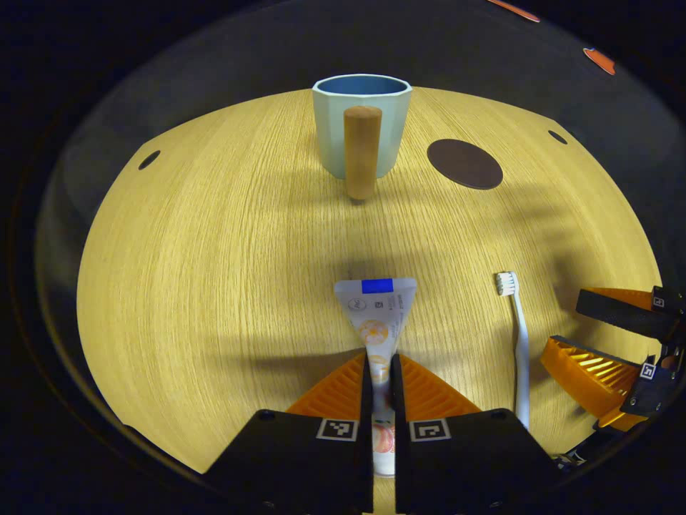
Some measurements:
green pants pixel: Not in this picture.
can see the pale blue cup: Yes.
white toothpaste tube (x, y): (376, 315)
pixel of the wooden desktop: (219, 272)
sensor-to-point at (425, 336) distance: 144 millimeters.
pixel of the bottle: Not in frame.
